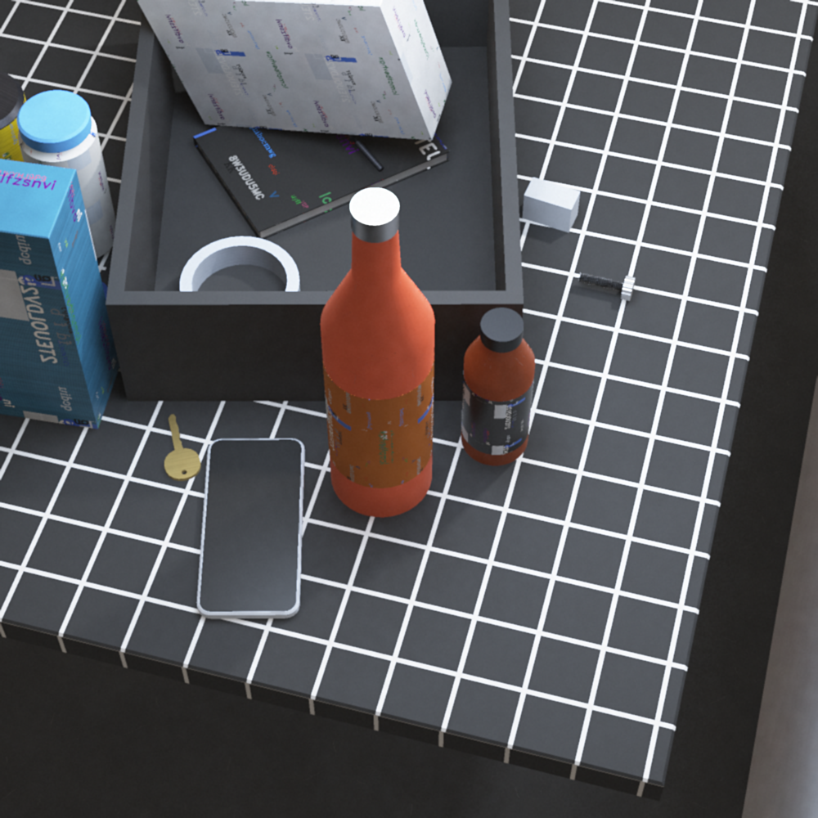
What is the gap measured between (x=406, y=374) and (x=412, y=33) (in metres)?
0.342

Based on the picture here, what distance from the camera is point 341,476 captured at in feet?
4.191

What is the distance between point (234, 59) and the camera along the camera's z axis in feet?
4.651

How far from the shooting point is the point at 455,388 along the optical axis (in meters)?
1.347

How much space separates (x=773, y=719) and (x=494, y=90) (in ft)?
2.801

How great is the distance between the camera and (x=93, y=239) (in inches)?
55.72

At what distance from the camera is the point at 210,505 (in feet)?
4.251

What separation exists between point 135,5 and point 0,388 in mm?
465

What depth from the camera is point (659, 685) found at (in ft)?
4.005

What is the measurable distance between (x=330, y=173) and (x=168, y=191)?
13.7 cm

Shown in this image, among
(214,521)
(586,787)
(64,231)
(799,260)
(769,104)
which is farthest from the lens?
(799,260)

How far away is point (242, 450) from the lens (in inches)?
52.13

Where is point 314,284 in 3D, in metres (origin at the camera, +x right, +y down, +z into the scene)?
(-0.076, -0.101, 1.423)

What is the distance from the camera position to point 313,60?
138.9 cm

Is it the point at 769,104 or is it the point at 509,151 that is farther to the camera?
the point at 769,104

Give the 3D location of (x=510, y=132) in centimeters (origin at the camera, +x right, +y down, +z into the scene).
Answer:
(7.9, -21.4, 135.9)

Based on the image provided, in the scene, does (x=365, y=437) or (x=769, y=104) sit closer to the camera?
(x=365, y=437)
